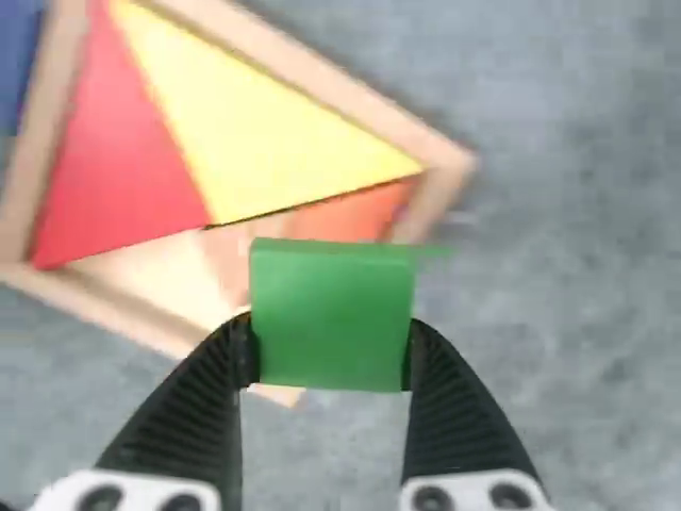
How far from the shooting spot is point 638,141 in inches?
6.03

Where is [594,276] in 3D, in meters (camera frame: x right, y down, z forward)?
(0.088, 0.007, 0.174)

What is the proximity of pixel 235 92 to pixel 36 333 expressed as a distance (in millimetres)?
129

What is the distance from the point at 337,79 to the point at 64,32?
0.08 meters

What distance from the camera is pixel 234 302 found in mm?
181

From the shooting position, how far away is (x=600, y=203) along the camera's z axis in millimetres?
162

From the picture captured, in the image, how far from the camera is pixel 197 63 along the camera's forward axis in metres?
0.14

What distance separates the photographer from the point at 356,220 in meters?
0.16

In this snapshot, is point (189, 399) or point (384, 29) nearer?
point (189, 399)

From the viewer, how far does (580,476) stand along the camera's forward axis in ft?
0.72

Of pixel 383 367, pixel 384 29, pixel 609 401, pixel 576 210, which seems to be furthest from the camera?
pixel 609 401

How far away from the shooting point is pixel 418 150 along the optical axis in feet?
0.49

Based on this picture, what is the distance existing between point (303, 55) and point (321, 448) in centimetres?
16.4

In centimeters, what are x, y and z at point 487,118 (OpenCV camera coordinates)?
(4.3, -4.3, 15.2)

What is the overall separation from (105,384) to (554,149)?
0.20m

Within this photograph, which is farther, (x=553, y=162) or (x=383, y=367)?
(x=553, y=162)

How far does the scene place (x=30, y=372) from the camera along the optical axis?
0.20m

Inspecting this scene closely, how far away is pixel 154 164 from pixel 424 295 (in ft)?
0.34

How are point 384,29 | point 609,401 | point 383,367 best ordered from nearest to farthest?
1. point 383,367
2. point 384,29
3. point 609,401

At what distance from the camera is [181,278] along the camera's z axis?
18.0cm

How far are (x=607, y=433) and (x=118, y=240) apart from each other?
21.2 centimetres

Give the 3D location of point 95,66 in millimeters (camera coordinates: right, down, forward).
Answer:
(-75, -56, 142)

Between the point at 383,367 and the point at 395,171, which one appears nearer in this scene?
the point at 383,367
